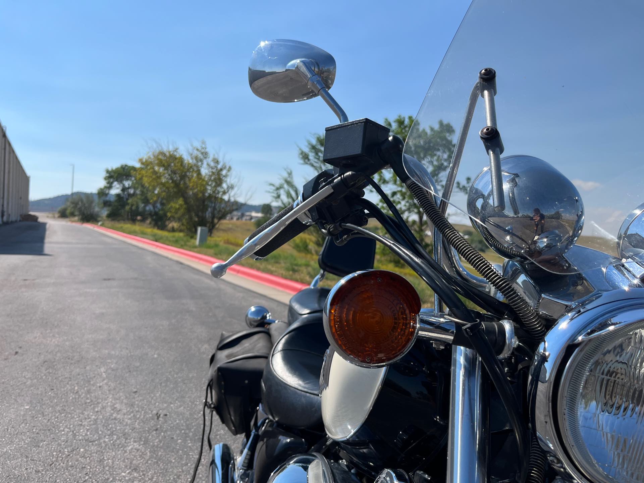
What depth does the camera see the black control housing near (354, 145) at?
Close to 78 cm.
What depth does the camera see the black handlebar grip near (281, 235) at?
Close to 89 cm.
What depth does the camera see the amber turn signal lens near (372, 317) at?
Close to 70 cm.
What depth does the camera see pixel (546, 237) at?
Close to 69 cm.
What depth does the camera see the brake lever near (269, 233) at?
Close to 81 cm.
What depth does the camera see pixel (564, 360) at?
Close to 62 cm.
